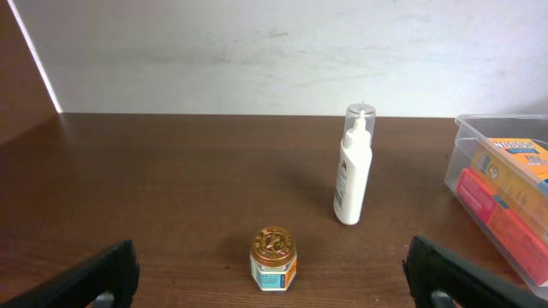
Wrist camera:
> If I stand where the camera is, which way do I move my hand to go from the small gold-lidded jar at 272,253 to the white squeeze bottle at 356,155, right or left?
Right.
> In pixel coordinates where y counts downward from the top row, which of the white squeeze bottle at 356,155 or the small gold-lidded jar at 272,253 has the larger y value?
The small gold-lidded jar.
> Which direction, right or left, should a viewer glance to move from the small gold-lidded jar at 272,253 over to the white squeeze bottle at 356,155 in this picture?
Right.
